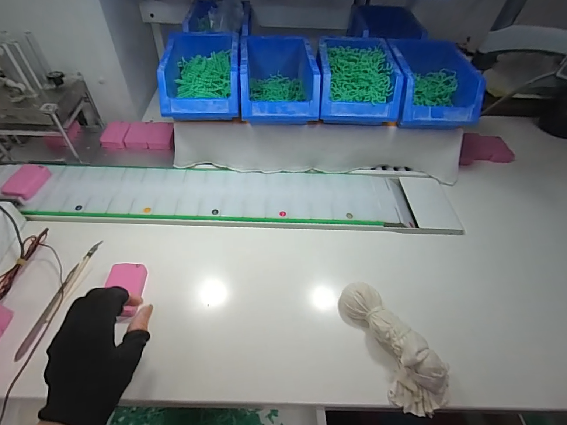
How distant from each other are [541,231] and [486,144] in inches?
9.02

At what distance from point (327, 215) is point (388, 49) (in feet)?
1.021

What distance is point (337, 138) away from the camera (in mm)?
551

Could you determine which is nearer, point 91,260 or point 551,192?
point 91,260

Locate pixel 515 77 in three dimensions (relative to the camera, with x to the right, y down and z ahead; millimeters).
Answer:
(596, -349, 827)

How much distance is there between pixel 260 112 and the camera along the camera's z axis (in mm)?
469

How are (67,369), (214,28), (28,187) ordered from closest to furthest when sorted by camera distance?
(67,369) → (28,187) → (214,28)

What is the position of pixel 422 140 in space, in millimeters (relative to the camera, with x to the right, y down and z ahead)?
(259, -136, 585)

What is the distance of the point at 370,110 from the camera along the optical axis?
0.489 metres

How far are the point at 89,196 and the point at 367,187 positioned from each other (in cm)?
50.1

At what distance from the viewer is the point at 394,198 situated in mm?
562

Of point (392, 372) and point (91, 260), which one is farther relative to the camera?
point (91, 260)

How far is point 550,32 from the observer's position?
540 millimetres

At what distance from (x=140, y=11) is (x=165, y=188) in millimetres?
430

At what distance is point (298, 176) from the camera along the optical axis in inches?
22.23

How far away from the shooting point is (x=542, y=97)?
80.1 cm

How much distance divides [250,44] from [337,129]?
0.746ft

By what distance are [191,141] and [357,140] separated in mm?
304

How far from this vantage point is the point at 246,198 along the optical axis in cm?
51.9

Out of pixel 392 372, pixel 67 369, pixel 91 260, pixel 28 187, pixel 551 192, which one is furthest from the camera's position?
pixel 551 192

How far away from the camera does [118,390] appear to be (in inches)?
10.12

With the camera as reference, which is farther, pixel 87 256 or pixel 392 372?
pixel 87 256

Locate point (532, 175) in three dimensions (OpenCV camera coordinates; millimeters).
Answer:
(583, -86, 750)
